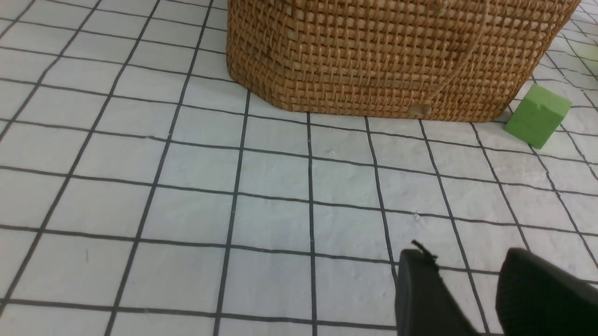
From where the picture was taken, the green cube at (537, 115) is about 338 mm away.
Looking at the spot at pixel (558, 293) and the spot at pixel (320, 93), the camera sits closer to the spot at pixel (558, 293).
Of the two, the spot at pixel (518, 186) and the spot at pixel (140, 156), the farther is the spot at pixel (518, 186).
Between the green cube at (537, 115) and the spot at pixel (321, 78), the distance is 179 mm.
